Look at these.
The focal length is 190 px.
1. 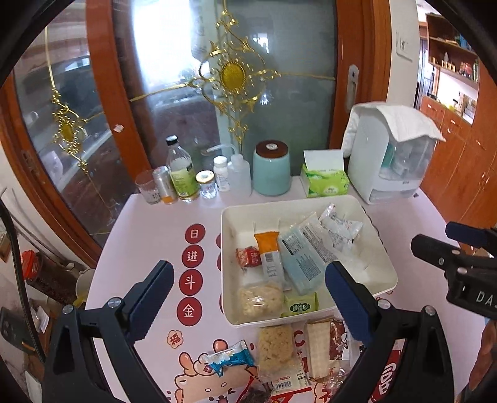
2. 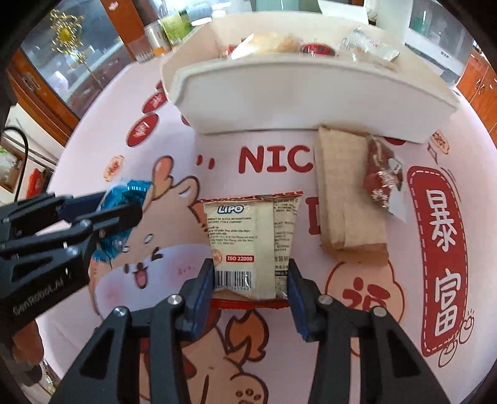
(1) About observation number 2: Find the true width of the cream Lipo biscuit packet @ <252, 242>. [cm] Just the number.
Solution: 4.7
